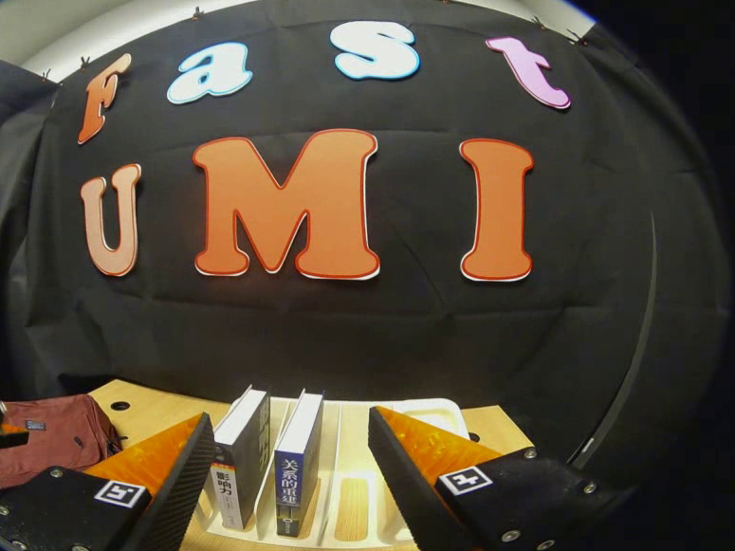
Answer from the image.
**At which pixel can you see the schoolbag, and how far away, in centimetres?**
(62, 435), 25 cm

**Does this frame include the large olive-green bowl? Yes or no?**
No

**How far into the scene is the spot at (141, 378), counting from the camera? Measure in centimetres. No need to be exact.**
Approximately 60 cm.

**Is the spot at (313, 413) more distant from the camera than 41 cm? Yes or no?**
No

